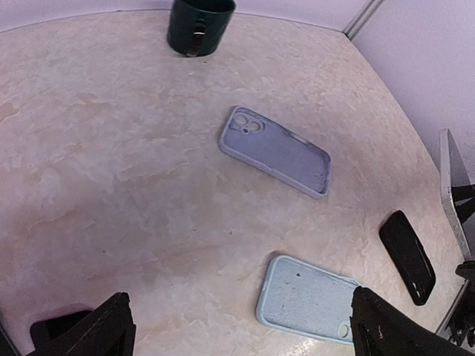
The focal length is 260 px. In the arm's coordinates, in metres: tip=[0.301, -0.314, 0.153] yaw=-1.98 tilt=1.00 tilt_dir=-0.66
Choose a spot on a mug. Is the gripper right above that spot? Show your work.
Mug: pixel (198, 21)
Going straight down, the gripper lands at: (183, 308)
Gap right in the image ≈ -0.025 m (as if seen from straight overhead; perspective puts the point's pixel right of the landing spot)
Gap up in the image ≈ 0.318 m
Image right, in the arm's axes = (cos(yaw), sin(yaw)) = (cos(-1.98), sin(-1.98)) = (-0.398, -0.917)
Image up, in the arm's axes = (-sin(yaw), cos(yaw)) = (0.917, -0.398)
Move = gap right * image right + gap up * image up = -0.025 * (-0.398, -0.917) + 0.318 * (0.917, -0.398) = (0.302, -0.104) m
Target = tip + move = (0.301, -0.314) + (0.302, -0.104) = (0.603, -0.418) m
Distance to move = sqrt(0.302^2 + (-0.104)^2) = 0.319 m
Lined up (within 0.02 m)? 0.319 >= 0.02, so no
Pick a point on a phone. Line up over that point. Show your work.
Phone: pixel (399, 239)
Going straight down, the gripper lands at: (183, 308)
Gap right in the image ≈ 0.312 m
Gap up in the image ≈ 0.078 m
Image right, in the arm's axes = (cos(yaw), sin(yaw)) = (cos(-1.98), sin(-1.98)) = (-0.398, -0.917)
Image up, in the arm's axes = (-sin(yaw), cos(yaw)) = (0.917, -0.398)
Move = gap right * image right + gap up * image up = 0.312 * (-0.398, -0.917) + 0.078 * (0.917, -0.398) = (-0.053, -0.317) m
Target = tip + move = (0.301, -0.314) + (-0.053, -0.317) = (0.248, -0.631) m
Distance to move = sqrt((-0.053)^2 + (-0.317)^2) = 0.321 m
Lined up to begin with (within 0.02 m)? 0.321 >= 0.02, so no
